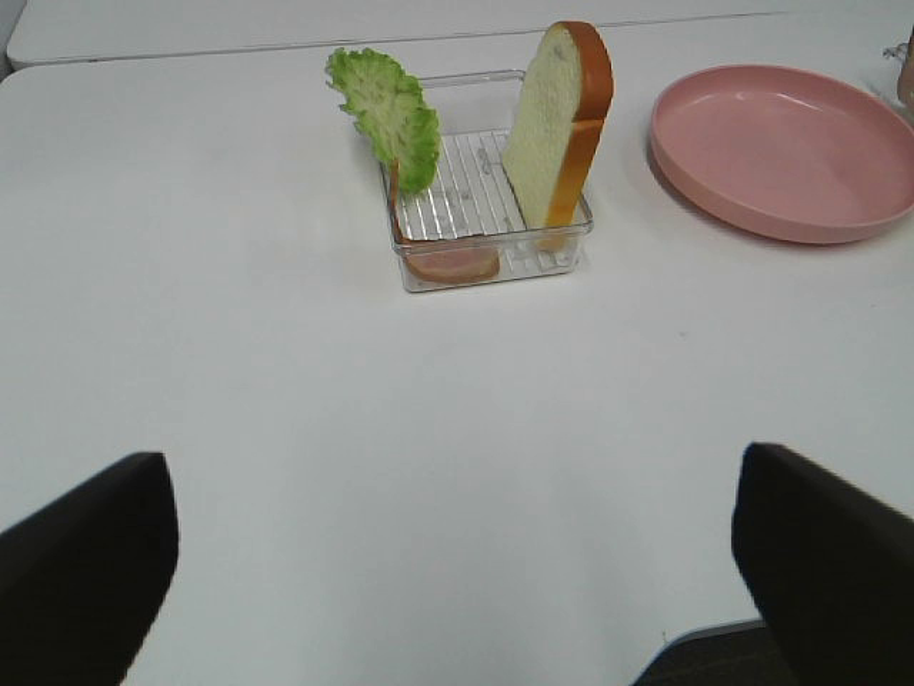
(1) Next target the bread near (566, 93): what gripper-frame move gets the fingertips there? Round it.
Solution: 0.08 metres right, 0.04 metres up, 0.37 metres forward
